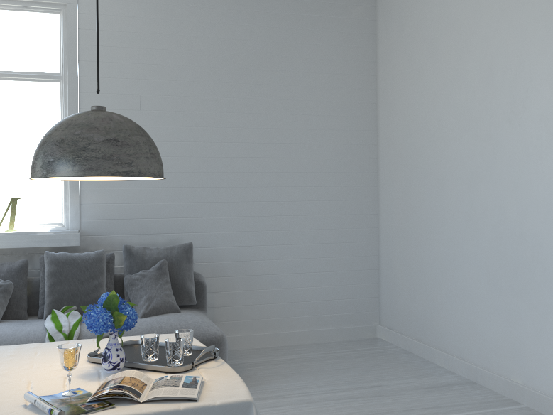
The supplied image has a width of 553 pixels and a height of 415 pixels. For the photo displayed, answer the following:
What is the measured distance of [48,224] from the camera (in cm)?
582

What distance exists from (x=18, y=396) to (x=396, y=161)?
456cm

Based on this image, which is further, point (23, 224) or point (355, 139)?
point (355, 139)

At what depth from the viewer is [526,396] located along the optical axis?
4.48m

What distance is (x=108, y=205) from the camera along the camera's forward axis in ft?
19.4

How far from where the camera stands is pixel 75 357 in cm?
249

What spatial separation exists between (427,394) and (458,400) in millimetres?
239

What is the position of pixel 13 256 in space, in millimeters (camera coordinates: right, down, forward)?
(-2374, 445, 5693)

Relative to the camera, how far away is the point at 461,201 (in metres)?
5.24

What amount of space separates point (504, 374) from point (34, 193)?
4309 mm

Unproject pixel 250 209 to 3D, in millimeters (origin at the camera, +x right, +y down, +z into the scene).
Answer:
(-264, 17, 6330)

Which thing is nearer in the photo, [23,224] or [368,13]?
[23,224]

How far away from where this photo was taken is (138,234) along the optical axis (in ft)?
19.7

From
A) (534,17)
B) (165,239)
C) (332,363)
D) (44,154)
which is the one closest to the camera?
(44,154)

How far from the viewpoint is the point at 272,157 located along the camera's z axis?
6394mm

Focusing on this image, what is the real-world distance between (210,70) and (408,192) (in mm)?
2280

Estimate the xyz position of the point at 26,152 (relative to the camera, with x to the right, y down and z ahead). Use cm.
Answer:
(-230, -51, 578)

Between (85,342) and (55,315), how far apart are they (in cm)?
162

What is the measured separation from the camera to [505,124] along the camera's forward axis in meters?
4.67

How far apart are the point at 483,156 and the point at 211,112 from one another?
2.65 metres

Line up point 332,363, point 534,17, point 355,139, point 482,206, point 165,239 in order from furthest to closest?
point 355,139, point 165,239, point 332,363, point 482,206, point 534,17

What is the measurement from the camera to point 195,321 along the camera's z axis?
5.05 m

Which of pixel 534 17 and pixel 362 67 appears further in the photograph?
pixel 362 67
